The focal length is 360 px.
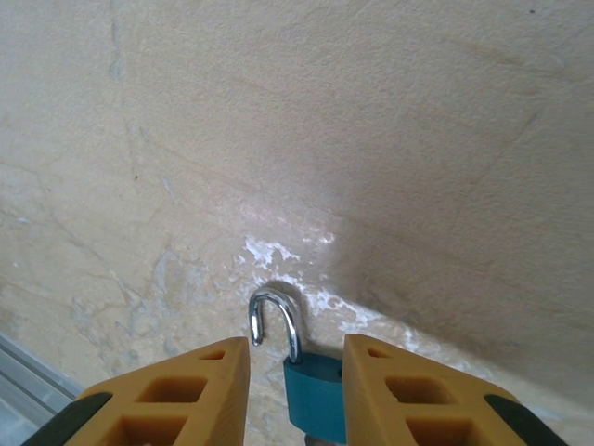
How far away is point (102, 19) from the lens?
12.2cm

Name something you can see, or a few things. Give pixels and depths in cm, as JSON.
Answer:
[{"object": "padlock", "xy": [314, 395], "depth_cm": 11.7}, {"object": "table", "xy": [371, 139], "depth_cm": 9.3}]

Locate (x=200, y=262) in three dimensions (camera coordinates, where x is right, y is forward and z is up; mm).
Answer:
(-37, 136, -15)

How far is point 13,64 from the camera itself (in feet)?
0.497

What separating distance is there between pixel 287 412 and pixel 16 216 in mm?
171

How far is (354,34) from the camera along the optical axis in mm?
87

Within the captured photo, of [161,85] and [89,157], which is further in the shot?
[89,157]

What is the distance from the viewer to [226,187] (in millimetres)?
119

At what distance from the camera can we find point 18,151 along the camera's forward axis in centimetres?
17.0

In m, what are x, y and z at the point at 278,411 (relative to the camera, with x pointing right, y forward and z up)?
(-0.008, 0.141, -0.074)

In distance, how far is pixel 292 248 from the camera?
11.5 centimetres

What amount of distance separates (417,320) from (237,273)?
62 millimetres

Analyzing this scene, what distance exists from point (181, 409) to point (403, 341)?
6.8 cm

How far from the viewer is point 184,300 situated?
147mm

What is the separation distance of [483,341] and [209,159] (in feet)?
0.318

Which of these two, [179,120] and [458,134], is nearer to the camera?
[458,134]

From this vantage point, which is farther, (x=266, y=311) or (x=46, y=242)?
(x=46, y=242)

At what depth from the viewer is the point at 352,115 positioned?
0.094 meters
